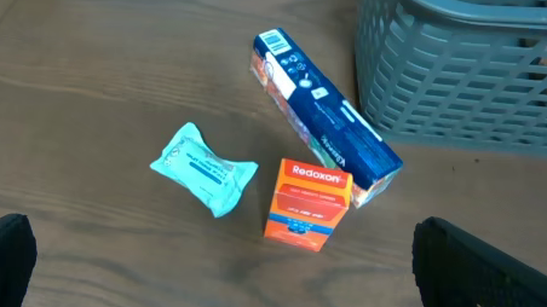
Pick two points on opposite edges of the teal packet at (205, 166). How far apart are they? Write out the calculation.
Real size ~ 11.7 cm
Endpoints: (171, 140), (240, 193)
Size in pixels = sqrt((240 - 171)**2 + (193 - 140)**2) = 87 px
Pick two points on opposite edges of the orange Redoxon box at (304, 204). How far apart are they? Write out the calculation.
Real size ~ 6.7 cm
Endpoints: (274, 197), (344, 214)
Size in pixels = sqrt((344 - 274)**2 + (214 - 197)**2) = 72 px
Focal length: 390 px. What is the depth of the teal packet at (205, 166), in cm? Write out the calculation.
Distance from the camera = focal length * real size / size in pixels = 390 * 11.7 / 87 = 52.4 cm
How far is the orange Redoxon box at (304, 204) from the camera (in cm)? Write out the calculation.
Distance from the camera = focal length * real size / size in pixels = 390 * 6.7 / 72 = 36.3 cm
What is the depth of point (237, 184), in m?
0.491
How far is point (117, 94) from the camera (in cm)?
61.5
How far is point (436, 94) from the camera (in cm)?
45.5
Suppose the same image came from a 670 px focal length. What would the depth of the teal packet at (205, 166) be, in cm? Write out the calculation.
Distance from the camera = focal length * real size / size in pixels = 670 * 11.7 / 87 = 90.1 cm
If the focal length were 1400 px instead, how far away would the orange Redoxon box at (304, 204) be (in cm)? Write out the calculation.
Distance from the camera = focal length * real size / size in pixels = 1400 * 6.7 / 72 = 130.3 cm
